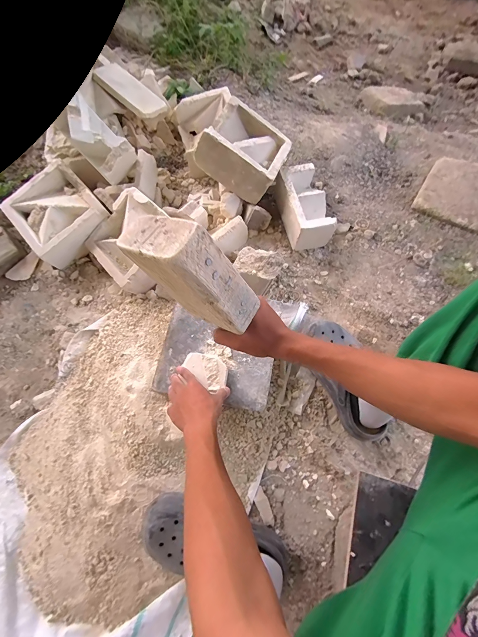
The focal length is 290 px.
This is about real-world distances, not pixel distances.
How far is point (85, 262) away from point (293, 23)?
1.585 meters

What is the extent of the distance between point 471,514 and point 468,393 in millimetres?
140

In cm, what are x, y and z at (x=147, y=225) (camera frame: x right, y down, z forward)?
(-9.2, -9.3, 28.7)

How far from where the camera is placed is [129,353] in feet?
2.057

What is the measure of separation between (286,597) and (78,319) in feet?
2.405

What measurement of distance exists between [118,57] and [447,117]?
1.297 meters

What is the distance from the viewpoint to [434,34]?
4.691 feet

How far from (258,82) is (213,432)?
1148 millimetres

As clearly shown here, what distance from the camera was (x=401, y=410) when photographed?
32.8cm

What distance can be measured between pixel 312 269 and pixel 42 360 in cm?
71.6

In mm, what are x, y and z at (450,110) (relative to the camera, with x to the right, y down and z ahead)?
(893, -880, 1210)

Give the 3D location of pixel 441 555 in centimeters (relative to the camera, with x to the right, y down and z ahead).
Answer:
(21.4, 25.0, 30.3)

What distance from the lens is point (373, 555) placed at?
1.459 ft

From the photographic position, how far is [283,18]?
1395 mm

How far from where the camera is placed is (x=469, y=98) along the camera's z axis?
1216 millimetres

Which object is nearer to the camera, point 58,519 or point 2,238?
point 58,519

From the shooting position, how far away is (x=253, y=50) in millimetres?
1343

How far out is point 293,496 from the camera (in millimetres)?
591

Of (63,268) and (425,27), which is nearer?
(63,268)

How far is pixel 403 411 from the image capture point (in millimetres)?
328

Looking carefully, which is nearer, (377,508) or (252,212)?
(377,508)

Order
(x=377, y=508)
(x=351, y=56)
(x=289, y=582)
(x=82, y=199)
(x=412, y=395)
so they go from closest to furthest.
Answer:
(x=412, y=395), (x=377, y=508), (x=289, y=582), (x=82, y=199), (x=351, y=56)

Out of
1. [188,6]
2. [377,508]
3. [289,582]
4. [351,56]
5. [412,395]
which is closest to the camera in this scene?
[412,395]
